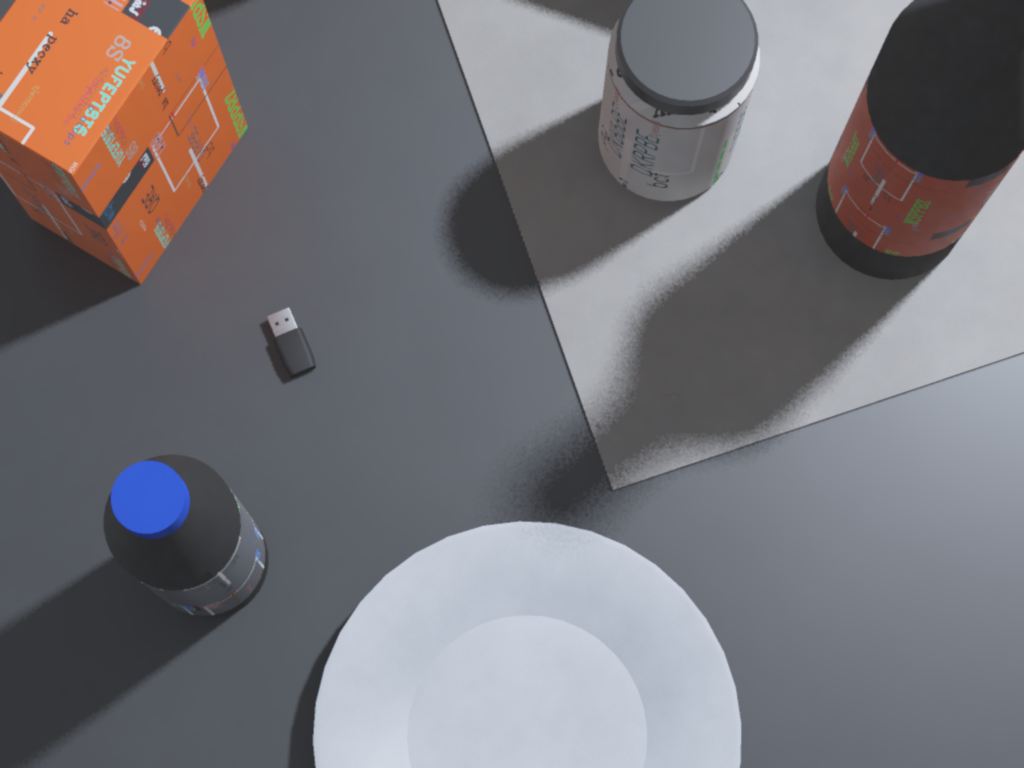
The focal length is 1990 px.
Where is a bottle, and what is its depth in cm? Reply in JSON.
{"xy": [185, 536], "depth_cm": 83.1}
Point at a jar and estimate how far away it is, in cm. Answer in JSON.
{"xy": [676, 93], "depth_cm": 89.4}
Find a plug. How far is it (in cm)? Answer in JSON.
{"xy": [291, 344], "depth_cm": 99.5}
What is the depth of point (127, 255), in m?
0.968
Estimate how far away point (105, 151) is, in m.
0.870
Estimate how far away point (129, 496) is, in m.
0.808
